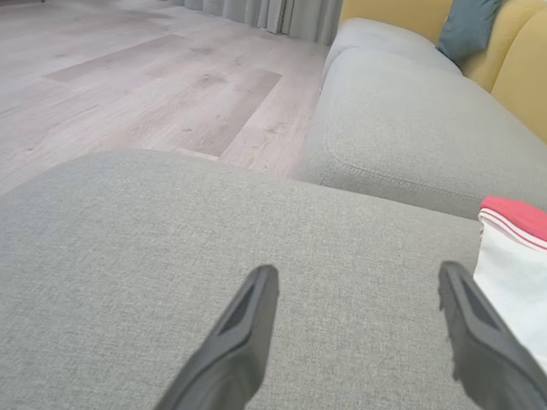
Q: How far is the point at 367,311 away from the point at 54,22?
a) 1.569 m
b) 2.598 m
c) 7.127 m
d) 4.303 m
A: b
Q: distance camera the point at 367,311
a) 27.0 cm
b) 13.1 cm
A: a
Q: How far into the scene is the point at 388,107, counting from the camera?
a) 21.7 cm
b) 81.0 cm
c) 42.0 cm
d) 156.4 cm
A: b
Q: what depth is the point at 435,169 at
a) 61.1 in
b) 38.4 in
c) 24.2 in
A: c
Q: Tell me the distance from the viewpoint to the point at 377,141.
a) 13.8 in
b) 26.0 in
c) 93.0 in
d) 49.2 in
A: b
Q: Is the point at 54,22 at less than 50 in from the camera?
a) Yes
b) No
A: b
